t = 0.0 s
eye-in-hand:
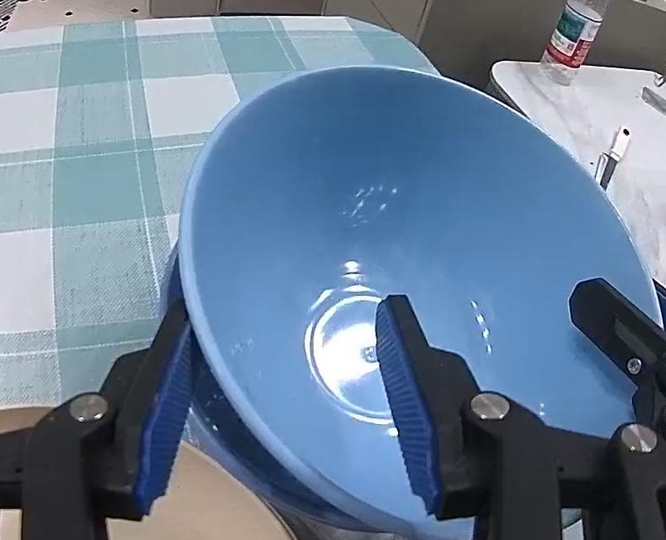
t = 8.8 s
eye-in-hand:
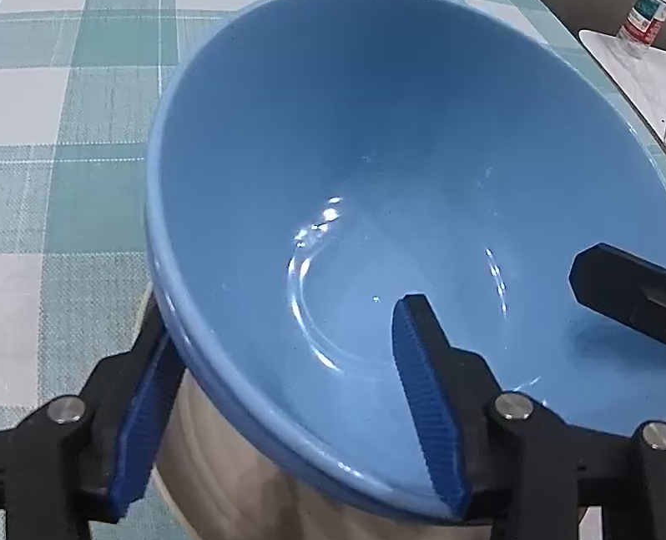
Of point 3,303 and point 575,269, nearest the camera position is point 575,269.
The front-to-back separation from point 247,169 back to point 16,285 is 5.0 centimetres.
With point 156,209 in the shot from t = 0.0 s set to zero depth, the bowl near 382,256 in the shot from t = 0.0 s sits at -9.8 centimetres.
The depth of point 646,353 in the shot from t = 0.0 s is 13.6 centimetres.
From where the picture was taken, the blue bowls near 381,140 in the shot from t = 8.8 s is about 19.2 centimetres away.
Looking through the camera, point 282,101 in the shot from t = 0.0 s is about 16.6 centimetres away.
